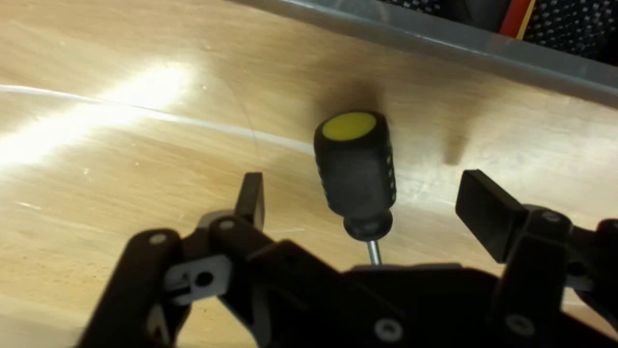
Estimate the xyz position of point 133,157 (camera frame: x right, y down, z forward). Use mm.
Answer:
(-97, -10, 193)

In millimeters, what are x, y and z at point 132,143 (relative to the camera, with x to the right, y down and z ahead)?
(-95, -17, 188)

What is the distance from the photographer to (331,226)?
0.679ft

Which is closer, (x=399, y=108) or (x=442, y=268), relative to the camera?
(x=442, y=268)

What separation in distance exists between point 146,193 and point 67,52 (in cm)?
8.2

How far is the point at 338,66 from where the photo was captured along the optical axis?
6.00 inches

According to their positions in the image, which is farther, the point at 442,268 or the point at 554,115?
the point at 554,115

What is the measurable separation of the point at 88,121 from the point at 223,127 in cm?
7.2

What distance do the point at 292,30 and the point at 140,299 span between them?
0.374 feet

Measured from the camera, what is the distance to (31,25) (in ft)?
0.520

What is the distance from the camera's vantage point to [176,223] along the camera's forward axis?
0.219 m

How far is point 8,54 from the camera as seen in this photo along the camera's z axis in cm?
16.8

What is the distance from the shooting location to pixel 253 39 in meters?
0.150

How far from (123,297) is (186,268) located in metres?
0.021

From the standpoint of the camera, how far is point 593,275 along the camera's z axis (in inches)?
4.21

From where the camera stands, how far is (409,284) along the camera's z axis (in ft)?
0.292

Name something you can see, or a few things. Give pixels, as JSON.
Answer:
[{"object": "screwdriver", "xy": [358, 177]}]

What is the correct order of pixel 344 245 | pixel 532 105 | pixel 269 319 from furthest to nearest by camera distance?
pixel 344 245
pixel 532 105
pixel 269 319
